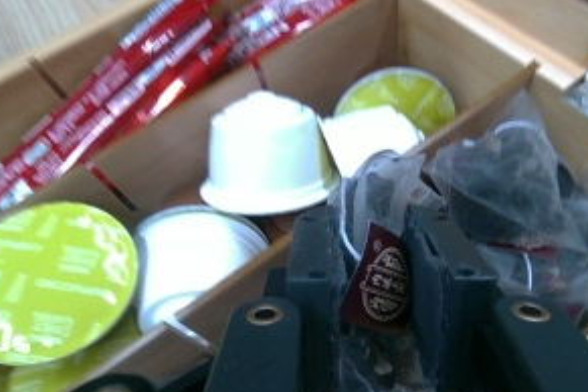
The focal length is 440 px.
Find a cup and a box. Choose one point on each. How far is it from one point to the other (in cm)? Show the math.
Cup: at (271, 174), depth ≈ 14.9 cm
Box: at (479, 25), depth ≈ 15.9 cm
Offset in the image plane ≈ 9.2 cm
Depth offset = 15.9 − 14.9 = 1.0 cm
Total distance = √(offset in the image plane² + depth offset²) = √(9.2² + 1.0²) = 9.3 cm
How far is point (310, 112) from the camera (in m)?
0.158
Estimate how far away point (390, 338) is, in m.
0.096
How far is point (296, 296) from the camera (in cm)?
7.5
